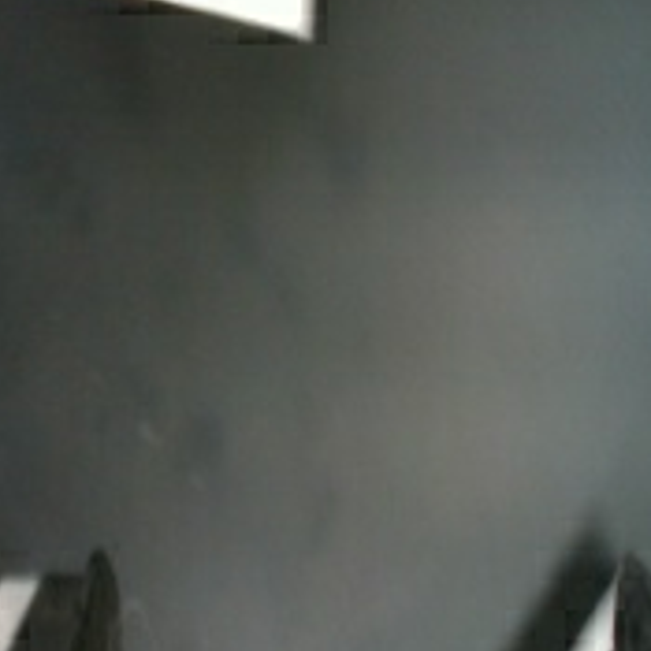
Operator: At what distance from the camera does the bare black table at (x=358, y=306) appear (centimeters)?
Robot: About 16.2 cm from the camera.
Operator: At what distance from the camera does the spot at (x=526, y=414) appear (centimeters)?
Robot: About 17.4 cm from the camera.
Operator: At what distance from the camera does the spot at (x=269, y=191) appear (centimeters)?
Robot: About 15.3 cm from the camera.
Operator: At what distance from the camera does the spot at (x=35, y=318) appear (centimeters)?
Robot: About 15.0 cm from the camera.
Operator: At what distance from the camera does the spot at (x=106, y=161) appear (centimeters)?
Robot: About 14.6 cm from the camera.
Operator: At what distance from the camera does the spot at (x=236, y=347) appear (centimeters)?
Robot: About 15.9 cm from the camera.
